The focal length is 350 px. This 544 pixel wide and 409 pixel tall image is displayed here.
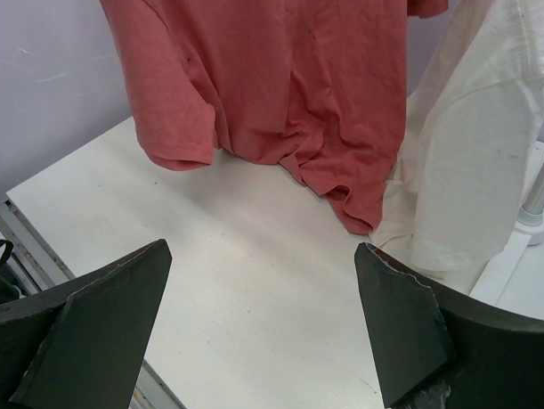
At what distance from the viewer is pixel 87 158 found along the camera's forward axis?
30.14 inches

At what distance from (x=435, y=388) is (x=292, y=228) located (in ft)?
1.594

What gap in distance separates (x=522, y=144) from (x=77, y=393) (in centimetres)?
30.6

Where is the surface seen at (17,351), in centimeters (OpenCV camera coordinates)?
(-4.7, 2.7, 6.3)

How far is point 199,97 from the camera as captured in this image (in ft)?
1.519

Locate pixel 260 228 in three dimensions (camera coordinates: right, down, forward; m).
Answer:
(-0.019, 0.040, 0.572)

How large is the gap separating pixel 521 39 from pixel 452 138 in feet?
0.275

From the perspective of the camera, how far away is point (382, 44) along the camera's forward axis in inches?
21.84

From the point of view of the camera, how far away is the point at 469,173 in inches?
11.64

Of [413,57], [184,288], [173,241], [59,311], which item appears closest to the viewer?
[59,311]

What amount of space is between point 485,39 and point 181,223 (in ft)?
1.628

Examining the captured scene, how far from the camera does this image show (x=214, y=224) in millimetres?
592

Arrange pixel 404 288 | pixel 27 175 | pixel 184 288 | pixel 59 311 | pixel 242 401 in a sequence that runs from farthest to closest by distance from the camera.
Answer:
pixel 27 175, pixel 184 288, pixel 242 401, pixel 404 288, pixel 59 311

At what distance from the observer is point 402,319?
0.320ft

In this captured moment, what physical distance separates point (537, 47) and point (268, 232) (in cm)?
41.3

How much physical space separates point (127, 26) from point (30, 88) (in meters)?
0.460

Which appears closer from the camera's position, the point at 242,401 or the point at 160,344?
the point at 242,401

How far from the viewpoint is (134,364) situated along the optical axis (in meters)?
0.117

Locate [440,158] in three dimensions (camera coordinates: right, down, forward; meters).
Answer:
(0.148, -0.041, 0.303)

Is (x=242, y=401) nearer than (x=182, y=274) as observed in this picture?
Yes

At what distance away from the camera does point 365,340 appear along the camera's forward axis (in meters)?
0.430

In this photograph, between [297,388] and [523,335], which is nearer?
[523,335]

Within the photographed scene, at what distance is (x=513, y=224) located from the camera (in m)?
0.322
